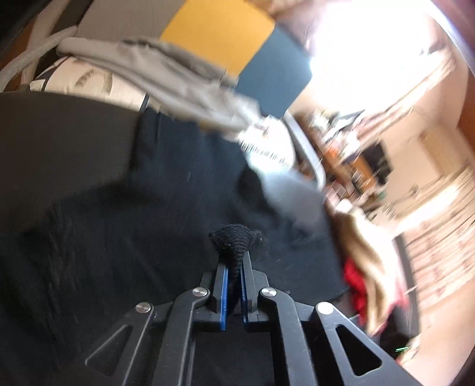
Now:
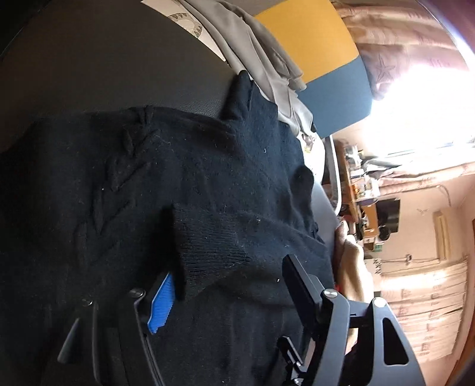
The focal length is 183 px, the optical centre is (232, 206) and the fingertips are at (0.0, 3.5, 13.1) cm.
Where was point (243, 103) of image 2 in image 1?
[148, 141]
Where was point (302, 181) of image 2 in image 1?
[245, 186]
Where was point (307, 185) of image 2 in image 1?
[253, 187]
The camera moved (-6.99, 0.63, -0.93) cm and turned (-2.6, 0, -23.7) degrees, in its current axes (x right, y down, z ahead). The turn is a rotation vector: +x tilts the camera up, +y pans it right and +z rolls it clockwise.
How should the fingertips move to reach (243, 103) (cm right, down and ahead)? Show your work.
Same point in image 1: (148, 141)
Lens distortion: too large to triangulate
Depth by eye ≈ 19.3 cm
Right of the camera ≈ 1.2 cm
Down from the camera ≈ -12.4 cm
Offset = (right, down, depth) - fingertips = (1.2, -12.4, 19.3) - (0.0, 3.5, 13.1) = (1.2, -15.9, 6.2) cm
Between the fingers? no
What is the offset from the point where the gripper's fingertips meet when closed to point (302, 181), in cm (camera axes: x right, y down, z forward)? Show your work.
Same point in image 1: (245, 186)
Lens distortion: too large to triangulate
Depth by eye ≈ 27.5 cm
Right of the camera ≈ 11.1 cm
Down from the camera ≈ -4.1 cm
Offset = (right, down, depth) - fingertips = (11.1, -4.1, 27.5) - (0.0, 3.5, 13.1) = (11.1, -7.6, 14.4) cm
Between the fingers? no
